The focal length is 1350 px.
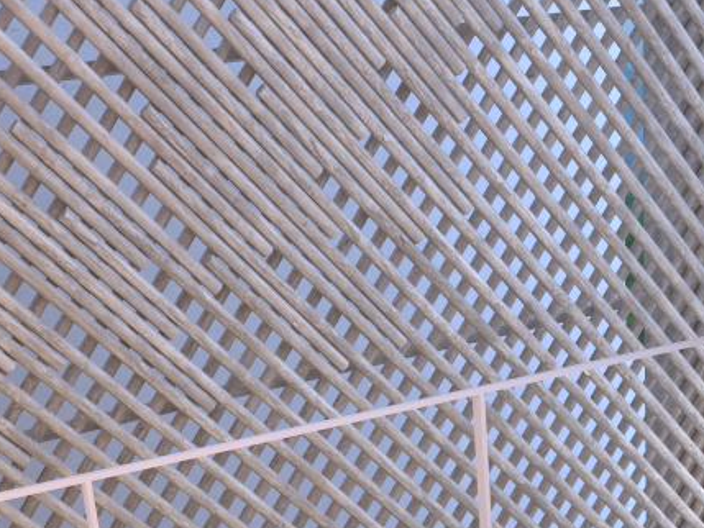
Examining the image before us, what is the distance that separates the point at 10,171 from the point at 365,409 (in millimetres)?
1486

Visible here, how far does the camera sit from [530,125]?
4.23m

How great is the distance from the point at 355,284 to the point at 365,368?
21cm

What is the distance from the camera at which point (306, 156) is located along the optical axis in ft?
12.1

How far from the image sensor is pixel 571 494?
4257mm

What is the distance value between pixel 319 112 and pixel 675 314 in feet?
4.63

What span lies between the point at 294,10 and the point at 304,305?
0.67 metres

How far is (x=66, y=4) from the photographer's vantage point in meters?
3.33

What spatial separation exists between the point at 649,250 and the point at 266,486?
4.72ft

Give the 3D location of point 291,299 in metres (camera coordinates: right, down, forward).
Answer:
(-0.15, 0.09, 3.67)

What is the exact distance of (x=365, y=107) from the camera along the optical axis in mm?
3811

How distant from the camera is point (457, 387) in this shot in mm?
4014

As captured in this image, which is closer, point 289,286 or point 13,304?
point 13,304

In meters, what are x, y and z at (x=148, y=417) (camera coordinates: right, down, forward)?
(-0.49, 0.35, 3.41)

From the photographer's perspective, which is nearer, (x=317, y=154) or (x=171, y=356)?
(x=171, y=356)

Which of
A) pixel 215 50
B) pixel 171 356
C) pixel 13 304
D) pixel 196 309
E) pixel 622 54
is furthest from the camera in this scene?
pixel 196 309

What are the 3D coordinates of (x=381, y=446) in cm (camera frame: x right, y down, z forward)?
(12, 65, 522)

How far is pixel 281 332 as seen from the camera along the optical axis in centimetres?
365

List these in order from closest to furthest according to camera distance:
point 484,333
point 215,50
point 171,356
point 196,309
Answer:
point 171,356
point 215,50
point 484,333
point 196,309

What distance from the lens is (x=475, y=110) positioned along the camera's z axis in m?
4.03

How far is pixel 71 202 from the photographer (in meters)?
3.31

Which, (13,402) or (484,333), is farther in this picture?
(484,333)

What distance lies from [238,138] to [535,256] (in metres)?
1.07
